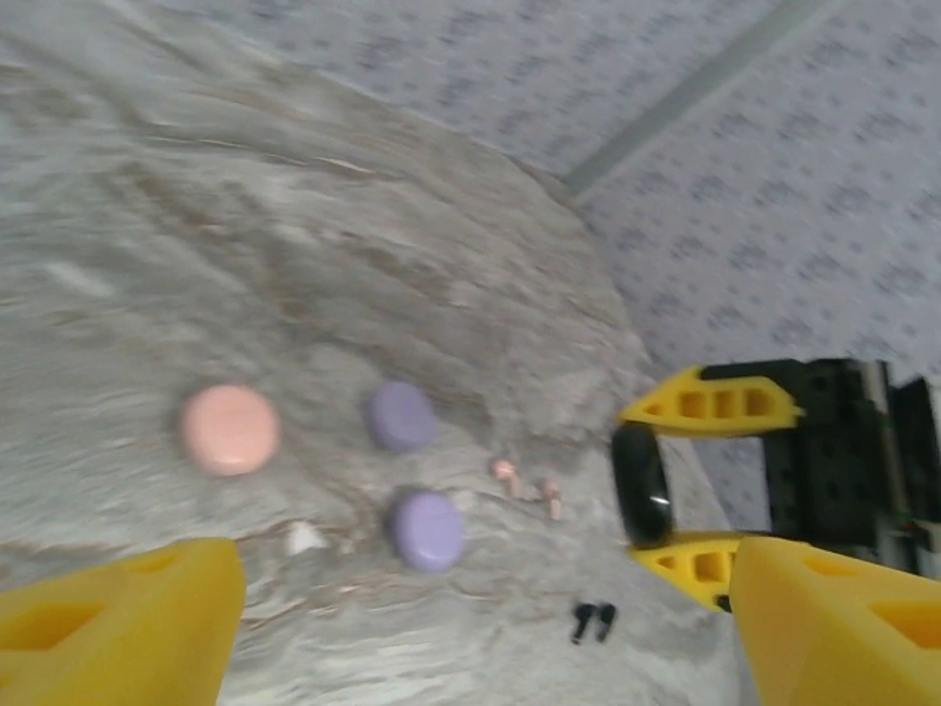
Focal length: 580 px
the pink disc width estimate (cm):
5
